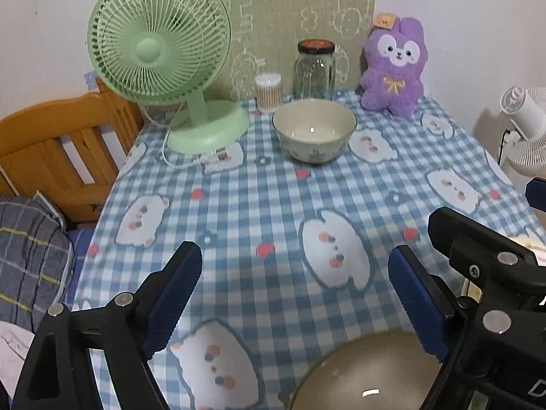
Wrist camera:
- the green desk fan or the purple plush toy farther away: The purple plush toy
- the cotton-swab tub or the grey-green bowl farther away: The cotton-swab tub
- est. distance the cotton-swab tub at [269, 91] to the grey-green bowl at [360, 386]: 0.488 metres
- the cotton-swab tub - width: 0.055 metres
